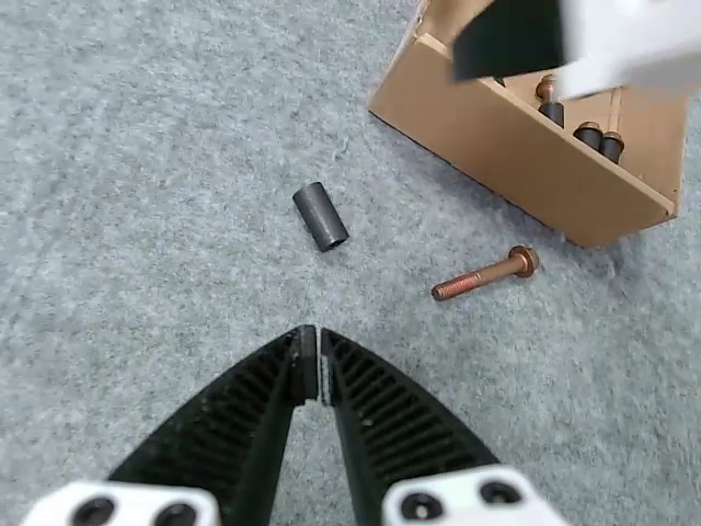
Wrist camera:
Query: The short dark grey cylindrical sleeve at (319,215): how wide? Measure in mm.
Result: 16 millimetres
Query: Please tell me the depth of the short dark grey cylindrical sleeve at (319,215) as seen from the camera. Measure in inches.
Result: 10.0 inches
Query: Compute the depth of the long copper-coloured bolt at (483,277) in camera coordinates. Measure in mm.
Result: 278 millimetres
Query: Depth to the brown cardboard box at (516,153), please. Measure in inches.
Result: 10.9 inches
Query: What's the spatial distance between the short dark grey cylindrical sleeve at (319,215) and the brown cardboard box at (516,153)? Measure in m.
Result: 0.116 metres
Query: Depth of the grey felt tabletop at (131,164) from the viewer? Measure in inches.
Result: 9.7 inches
